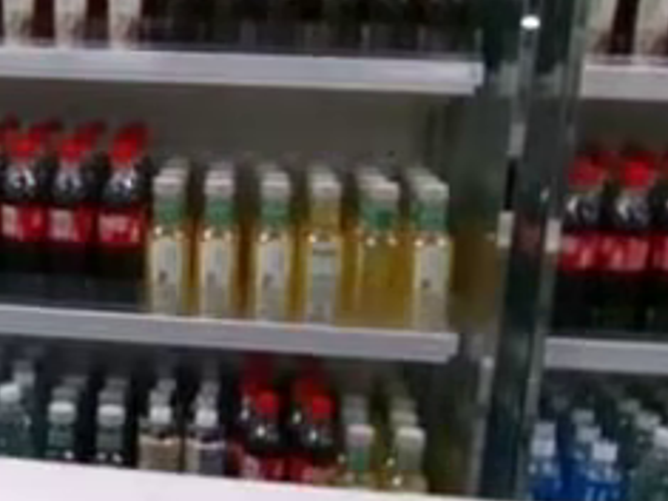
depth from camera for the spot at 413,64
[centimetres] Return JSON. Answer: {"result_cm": 128.9}
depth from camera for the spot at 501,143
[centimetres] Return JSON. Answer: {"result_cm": 124.5}
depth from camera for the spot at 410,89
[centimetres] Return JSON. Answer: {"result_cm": 129.6}
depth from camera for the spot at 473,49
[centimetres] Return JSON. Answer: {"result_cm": 132.6}
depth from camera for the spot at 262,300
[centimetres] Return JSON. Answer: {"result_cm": 132.5}
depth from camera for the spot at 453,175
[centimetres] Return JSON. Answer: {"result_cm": 141.6}
